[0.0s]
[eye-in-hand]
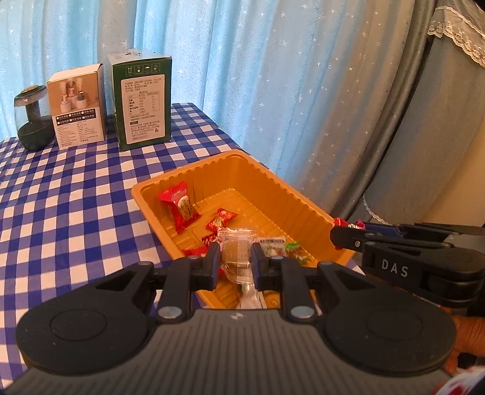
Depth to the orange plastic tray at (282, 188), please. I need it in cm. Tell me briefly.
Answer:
About 35.9 centimeters from the camera.
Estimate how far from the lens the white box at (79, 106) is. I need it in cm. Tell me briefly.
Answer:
I'd estimate 41.3 centimeters.
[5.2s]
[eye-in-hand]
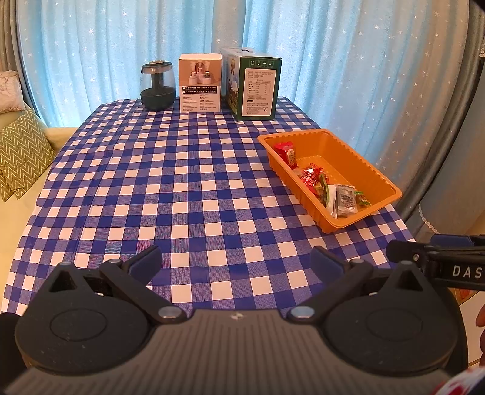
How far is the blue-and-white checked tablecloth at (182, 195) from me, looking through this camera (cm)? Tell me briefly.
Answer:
I'd say 42.6 centimeters.
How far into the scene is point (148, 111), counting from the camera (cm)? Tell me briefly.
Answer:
That's 69.9 centimeters.
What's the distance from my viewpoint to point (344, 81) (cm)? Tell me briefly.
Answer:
Approximately 84.1 centimeters.
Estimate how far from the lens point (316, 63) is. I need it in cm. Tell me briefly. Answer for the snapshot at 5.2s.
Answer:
Somewhere near 84.0 centimeters.
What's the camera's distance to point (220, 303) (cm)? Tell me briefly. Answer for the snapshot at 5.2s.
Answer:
I'd say 27.7 centimeters.
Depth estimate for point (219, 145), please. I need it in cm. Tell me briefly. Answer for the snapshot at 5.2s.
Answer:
The camera is 56.0 centimeters from point (219, 145).
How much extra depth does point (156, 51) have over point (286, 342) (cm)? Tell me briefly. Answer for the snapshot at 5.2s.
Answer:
Approximately 76.7 centimeters.
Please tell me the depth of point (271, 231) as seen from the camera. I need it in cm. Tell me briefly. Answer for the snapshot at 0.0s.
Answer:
Estimated at 36.6 centimeters.
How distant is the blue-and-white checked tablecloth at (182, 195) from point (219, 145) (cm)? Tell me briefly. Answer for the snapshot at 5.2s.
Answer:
That's roughly 19.2 centimeters.
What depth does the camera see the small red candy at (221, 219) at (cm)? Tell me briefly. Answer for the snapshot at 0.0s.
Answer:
Looks like 34.8 centimeters.
